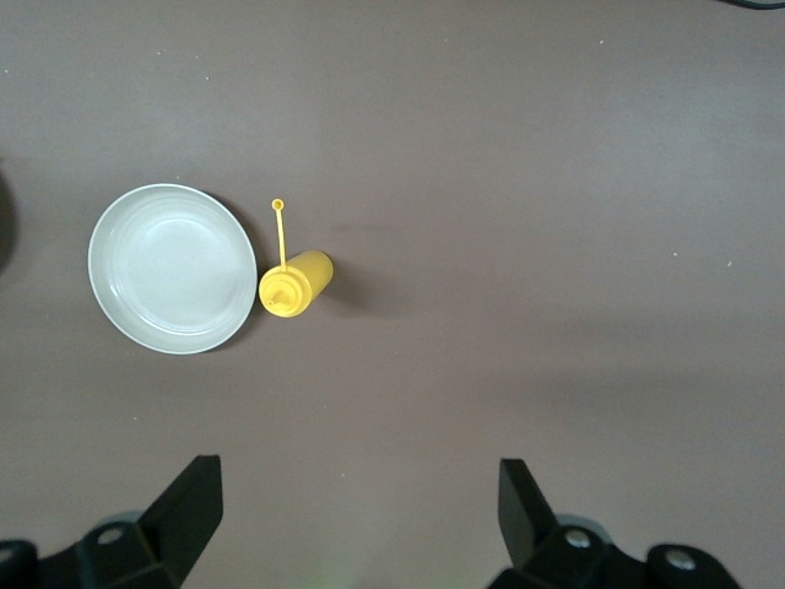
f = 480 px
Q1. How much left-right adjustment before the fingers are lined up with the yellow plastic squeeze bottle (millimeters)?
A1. I'd say 78 millimetres left.

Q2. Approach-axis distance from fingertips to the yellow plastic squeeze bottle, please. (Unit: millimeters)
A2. 254 millimetres more.

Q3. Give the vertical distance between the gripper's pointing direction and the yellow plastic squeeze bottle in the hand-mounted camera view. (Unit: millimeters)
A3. You need 40 millimetres up.

